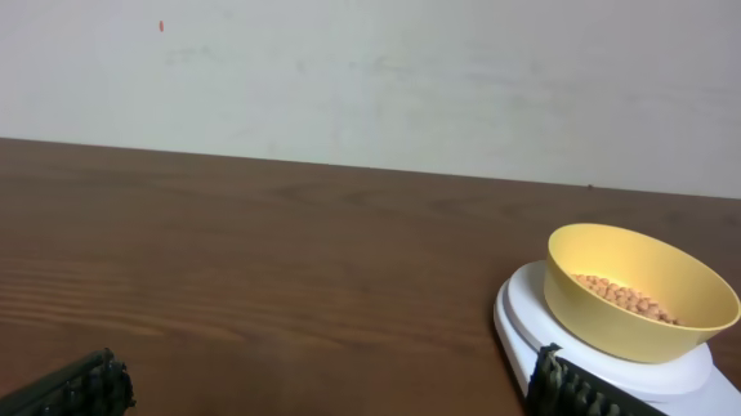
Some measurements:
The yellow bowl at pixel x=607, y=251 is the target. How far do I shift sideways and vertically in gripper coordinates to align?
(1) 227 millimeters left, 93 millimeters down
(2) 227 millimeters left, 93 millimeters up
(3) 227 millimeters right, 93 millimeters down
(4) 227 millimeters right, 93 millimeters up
(3) 227 millimeters right, 93 millimeters down

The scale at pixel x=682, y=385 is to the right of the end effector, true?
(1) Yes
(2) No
(1) Yes

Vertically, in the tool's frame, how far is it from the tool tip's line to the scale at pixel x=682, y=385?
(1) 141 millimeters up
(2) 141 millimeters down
(2) 141 millimeters down

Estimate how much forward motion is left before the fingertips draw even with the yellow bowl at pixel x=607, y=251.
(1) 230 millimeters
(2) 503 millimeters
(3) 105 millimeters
(1) 230 millimeters

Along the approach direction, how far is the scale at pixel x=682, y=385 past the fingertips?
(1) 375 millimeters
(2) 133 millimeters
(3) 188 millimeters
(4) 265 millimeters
(2) 133 millimeters

